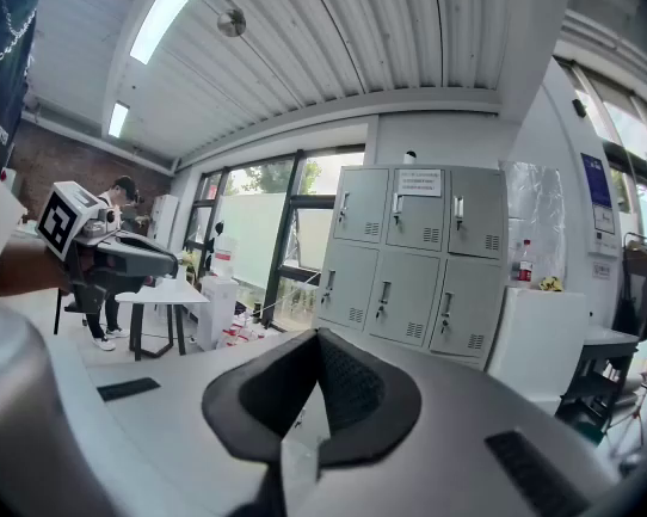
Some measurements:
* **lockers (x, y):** (413,259)
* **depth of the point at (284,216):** 206 centimetres
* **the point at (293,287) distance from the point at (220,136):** 276 centimetres
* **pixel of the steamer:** not visible
